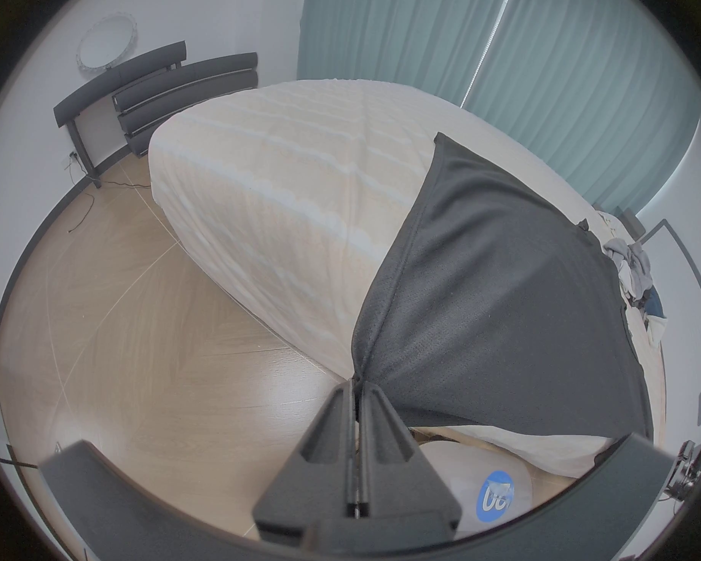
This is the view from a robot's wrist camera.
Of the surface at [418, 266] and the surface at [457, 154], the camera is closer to the surface at [418, 266].
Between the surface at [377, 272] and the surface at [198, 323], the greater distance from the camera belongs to the surface at [198, 323].
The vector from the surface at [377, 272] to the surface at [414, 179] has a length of 15 cm.
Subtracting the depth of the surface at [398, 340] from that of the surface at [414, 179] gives 9 cm.
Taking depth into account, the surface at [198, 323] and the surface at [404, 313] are 59 cm apart.
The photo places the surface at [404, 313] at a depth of 13 cm.
